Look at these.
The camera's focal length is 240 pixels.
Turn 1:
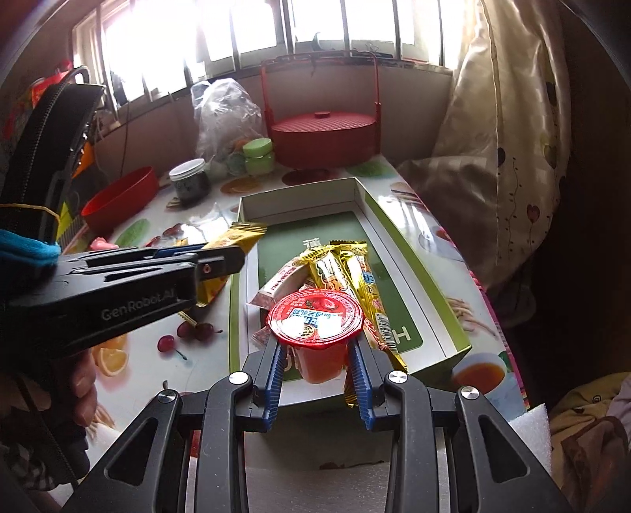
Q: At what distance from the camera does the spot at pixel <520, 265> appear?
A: 15.7 in.
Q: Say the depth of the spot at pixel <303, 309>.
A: 4.7 in.
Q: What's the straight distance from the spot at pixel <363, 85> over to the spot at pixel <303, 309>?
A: 24.2 in.
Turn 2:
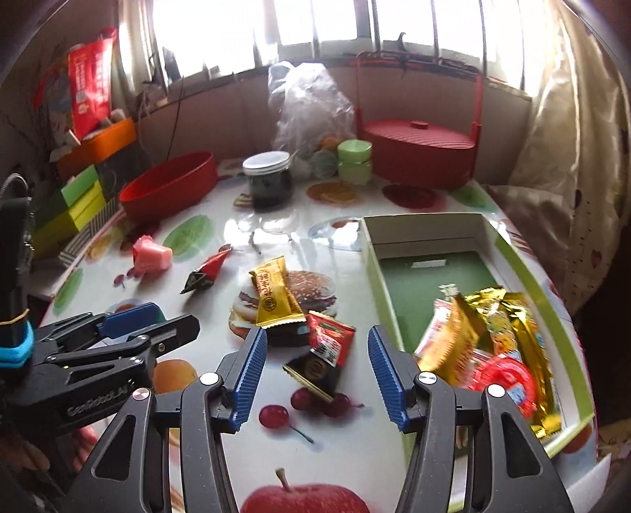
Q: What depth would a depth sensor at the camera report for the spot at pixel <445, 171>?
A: 12.6 in.
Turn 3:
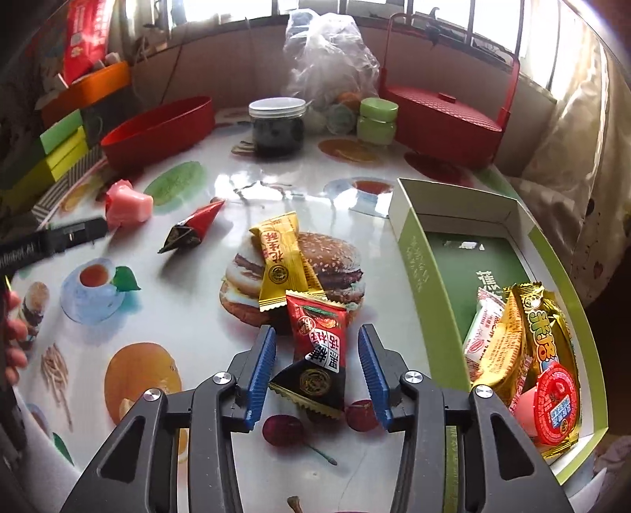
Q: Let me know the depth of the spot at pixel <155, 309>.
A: 5.5 in.
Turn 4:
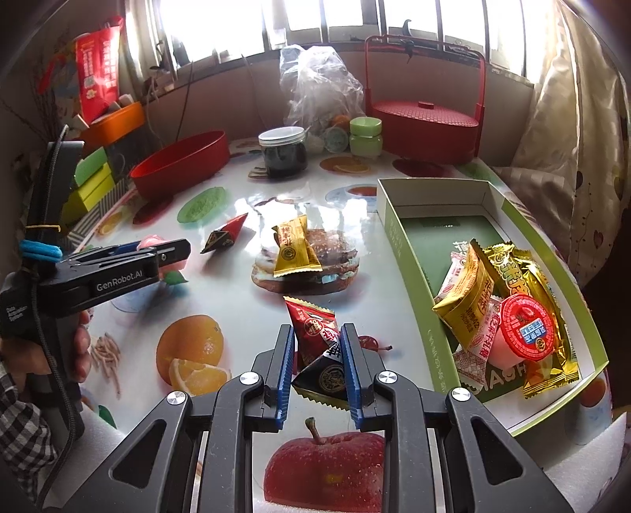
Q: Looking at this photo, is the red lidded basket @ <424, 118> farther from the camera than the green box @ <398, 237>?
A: Yes.
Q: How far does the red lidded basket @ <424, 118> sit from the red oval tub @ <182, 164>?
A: 15.7 in.
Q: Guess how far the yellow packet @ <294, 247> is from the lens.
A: 8.0 in.
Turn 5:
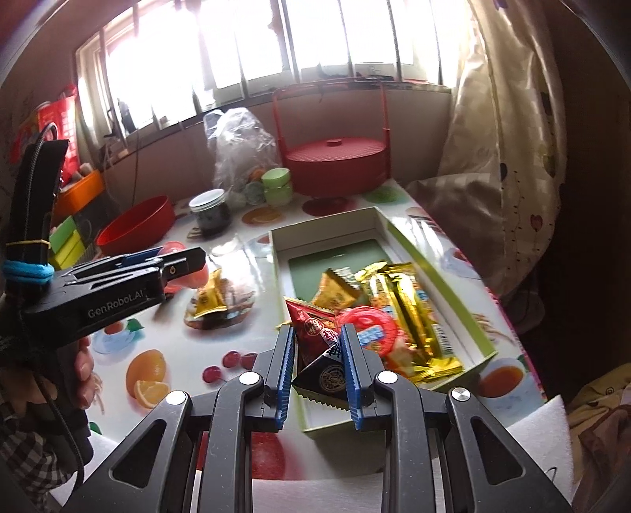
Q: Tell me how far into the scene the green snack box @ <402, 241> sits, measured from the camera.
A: 10.4 in.
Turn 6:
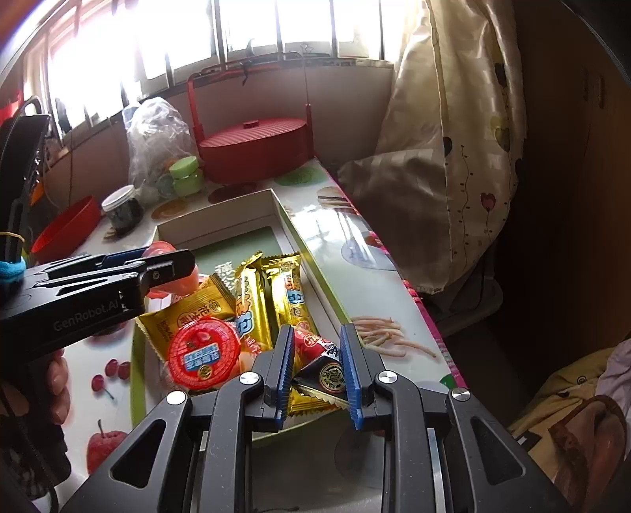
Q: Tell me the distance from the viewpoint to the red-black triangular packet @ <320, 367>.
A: 4.0 in.
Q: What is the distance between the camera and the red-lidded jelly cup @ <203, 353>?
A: 4.7 in.
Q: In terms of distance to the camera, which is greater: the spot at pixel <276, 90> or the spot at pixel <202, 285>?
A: The spot at pixel <276, 90>.
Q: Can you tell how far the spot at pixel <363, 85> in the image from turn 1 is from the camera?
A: 18.8 in.
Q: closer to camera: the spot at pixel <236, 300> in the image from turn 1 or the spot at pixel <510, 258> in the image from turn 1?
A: The spot at pixel <236, 300> in the image from turn 1.
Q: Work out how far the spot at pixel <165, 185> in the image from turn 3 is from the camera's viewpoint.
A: 9.1 in.
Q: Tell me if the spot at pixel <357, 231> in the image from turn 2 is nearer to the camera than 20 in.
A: Yes.
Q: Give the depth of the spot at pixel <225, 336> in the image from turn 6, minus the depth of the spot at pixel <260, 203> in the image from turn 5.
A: -13.6 in.
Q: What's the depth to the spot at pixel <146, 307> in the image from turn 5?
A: 4.0 in.
